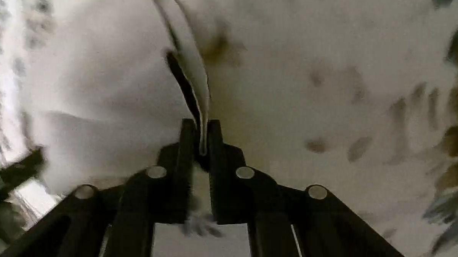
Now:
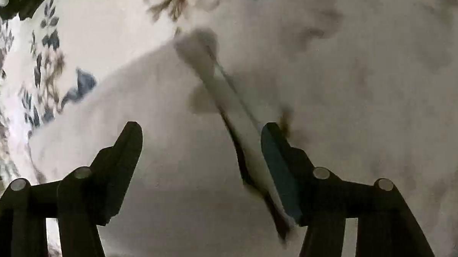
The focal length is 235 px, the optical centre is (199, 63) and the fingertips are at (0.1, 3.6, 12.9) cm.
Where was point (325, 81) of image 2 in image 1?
out of view
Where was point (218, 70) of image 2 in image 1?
out of view
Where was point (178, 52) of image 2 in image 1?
out of view
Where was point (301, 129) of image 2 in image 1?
[237, 41]
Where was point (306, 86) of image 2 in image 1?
[240, 2]
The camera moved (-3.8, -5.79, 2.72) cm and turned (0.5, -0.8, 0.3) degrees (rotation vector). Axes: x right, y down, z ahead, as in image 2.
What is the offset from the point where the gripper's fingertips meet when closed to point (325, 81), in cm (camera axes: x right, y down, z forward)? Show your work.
Match in image 1: out of view, so can't triangulate
Estimated depth ≈ 13.6 cm
Right of the camera ≈ 8.1 cm
Down from the camera ≈ 1.1 cm
Offset = (right, down, depth) - fingertips = (8.1, 1.1, 13.6) - (0.1, 3.6, 12.9) = (8.0, -2.5, 0.7) cm
Is that point where the fingertips would close? no
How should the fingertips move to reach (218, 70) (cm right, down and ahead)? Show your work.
Match in image 1: out of view, so can't triangulate
Estimated depth ≈ 17.5 cm
Right of the camera = (x - centre x) * depth / focal length = (218 - 199) * 17.5 / 235 = 1.4 cm
Down from the camera = (y - centre y) * depth / focal length = (70 - 63) * 17.5 / 235 = 0.5 cm
Offset = (right, down, depth) - fingertips = (1.4, 0.5, 17.5) - (0.1, 3.6, 12.9) = (1.3, -3.1, 4.6) cm
Is that point where the fingertips would close? no
